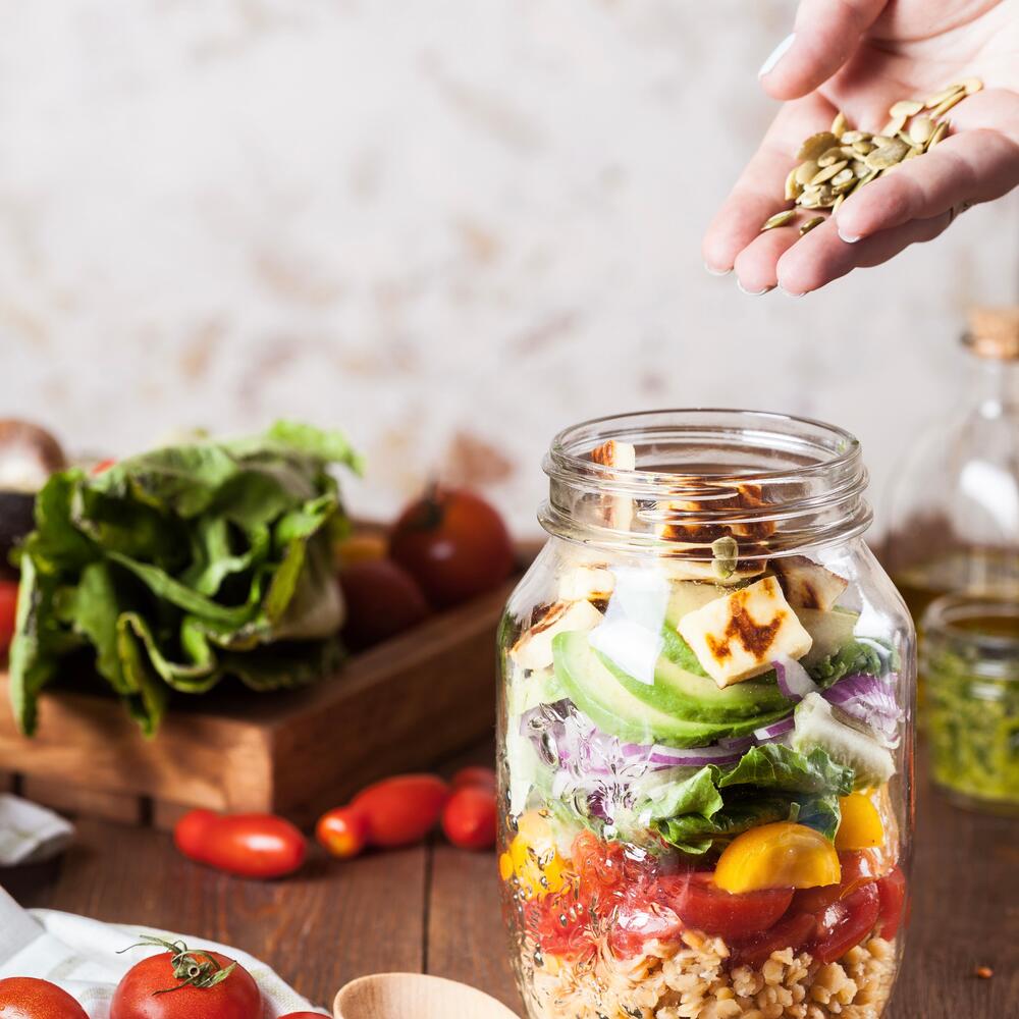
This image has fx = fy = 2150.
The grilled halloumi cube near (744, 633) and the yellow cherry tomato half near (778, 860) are 2 inches apart.
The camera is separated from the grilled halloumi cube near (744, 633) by 21 inches.
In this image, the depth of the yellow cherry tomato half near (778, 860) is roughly 21 inches.
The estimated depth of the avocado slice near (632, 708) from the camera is 21 inches.
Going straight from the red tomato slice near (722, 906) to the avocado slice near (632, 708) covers 2 inches.
